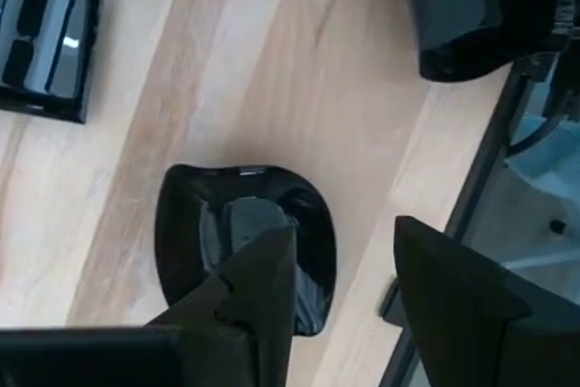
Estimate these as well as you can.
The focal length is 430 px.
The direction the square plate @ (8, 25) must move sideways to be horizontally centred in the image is right.
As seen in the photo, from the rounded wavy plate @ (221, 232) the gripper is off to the right.
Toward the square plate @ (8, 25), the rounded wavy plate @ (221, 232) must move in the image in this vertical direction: up.
